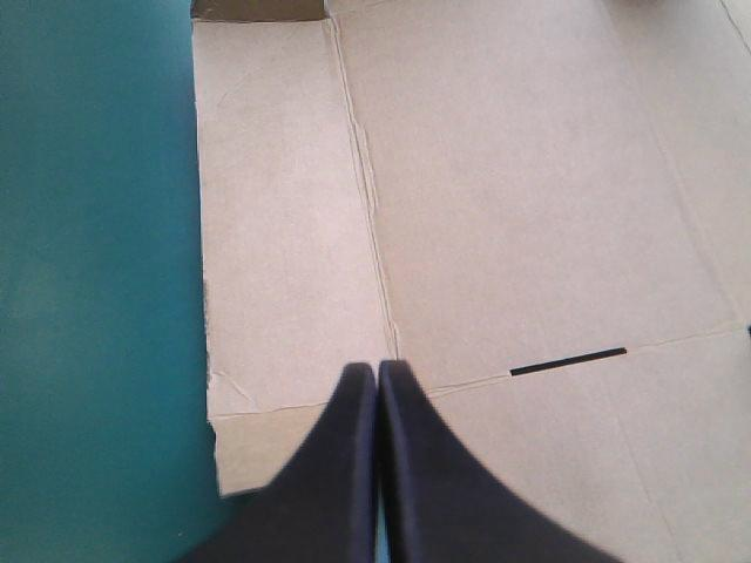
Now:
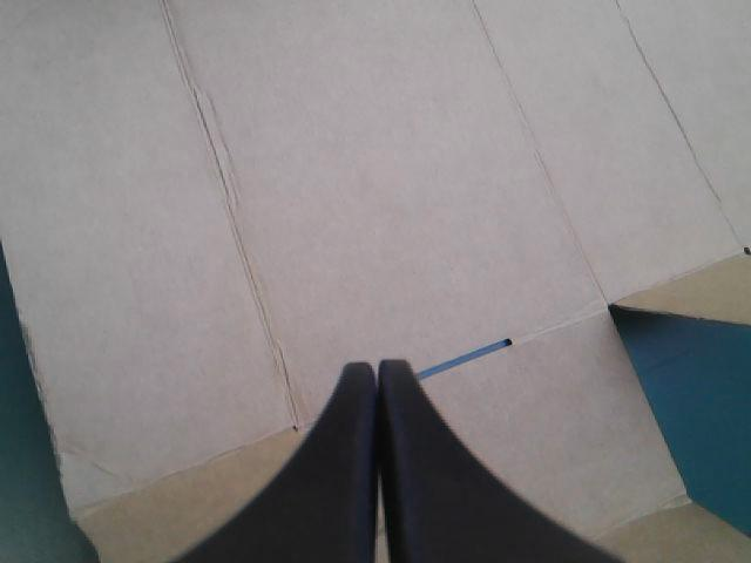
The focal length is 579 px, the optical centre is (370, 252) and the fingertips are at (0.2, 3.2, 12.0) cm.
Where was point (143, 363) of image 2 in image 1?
[282, 320]
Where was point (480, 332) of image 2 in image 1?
[593, 337]
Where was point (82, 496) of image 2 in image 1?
[219, 407]
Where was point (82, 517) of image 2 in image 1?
[215, 421]
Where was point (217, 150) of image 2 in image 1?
[365, 168]
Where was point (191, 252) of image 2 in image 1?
[332, 243]
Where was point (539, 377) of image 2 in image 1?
[657, 388]
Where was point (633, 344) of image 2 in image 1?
out of view
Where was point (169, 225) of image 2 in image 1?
[318, 222]
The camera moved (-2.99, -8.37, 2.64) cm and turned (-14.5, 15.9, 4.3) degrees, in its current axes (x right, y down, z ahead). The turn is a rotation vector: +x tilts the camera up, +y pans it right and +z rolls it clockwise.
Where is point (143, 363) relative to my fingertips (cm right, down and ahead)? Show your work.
In image 1: (282, 320)
Lens distortion: small
Without the rotation = (282, 320) rotated by (14.5, -15.9, -4.3) degrees = (105, 185)
Shift in y = 185 - 363 = -178 px
Pixels from centre = 185 - 252 = -67 px
Depth = (focal length · move down - pixels from centre · move ahead) / shift = (579 · (-8.37) - (-67) · 2.64) / (-178) = (-4846.23 - (-176.88)) / (-178) = -4669.35 / (-178) = 26.2 cm
Right of the camera = (x - centre x) · depth / focal length = (143 - 370) · 26.2 / 579 = -10.3 cm
Down from the camera = (y - centre y) · depth / focal length = (363 - 252) · 26.2 / 579 = 5.0 cm
Offset = (right, down, depth) - fingertips = (-10.3, 5.0, 26.2) - (0.2, 3.2, 12.0) = (-10.5, 1.8, 14.2) cm
Would closing now pinch that exact spot? no
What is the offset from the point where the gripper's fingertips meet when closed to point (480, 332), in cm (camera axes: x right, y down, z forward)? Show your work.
In image 1: (593, 337)
Lens distortion: small
Without the rotation = (593, 337) rotated by (14.5, -15.9, -4.3) degrees = (421, 178)
Shift in y = 178 - 332 = -154 px
Pixels from centre = 178 - 252 = -74 px
Depth = (focal length · move down - pixels from centre · move ahead) / shift = (579 · (-8.37) - (-74) · 2.64) / (-154) = (-4846.23 - (-195.36)) / (-154) = -4650.87 / (-154) = 30.2 cm
Right of the camera = (x - centre x) · depth / focal length = (480 - 370) · 30.2 / 579 = 5.7 cm
Down from the camera = (y - centre y) · depth / focal length = (332 - 252) · 30.2 / 579 = 4.2 cm
Offset = (right, down, depth) - fingertips = (5.7, 4.2, 30.2) - (0.2, 3.2, 12.0) = (5.5, 1.0, 18.2) cm
Would closing now pinch that exact spot? no
